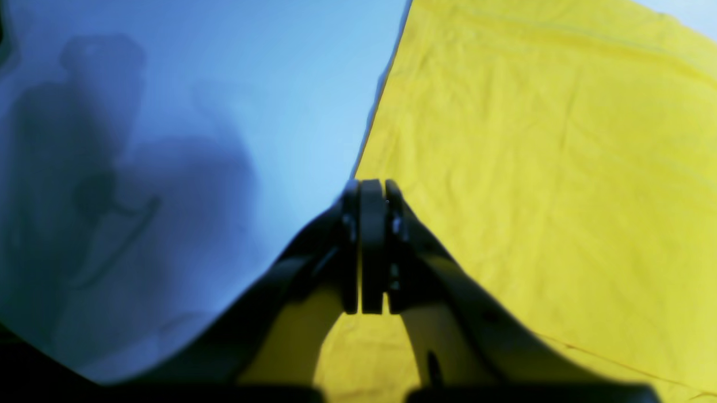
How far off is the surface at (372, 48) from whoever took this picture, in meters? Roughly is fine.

0.25

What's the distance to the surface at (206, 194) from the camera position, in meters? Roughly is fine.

0.24

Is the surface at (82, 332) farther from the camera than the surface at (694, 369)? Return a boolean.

True

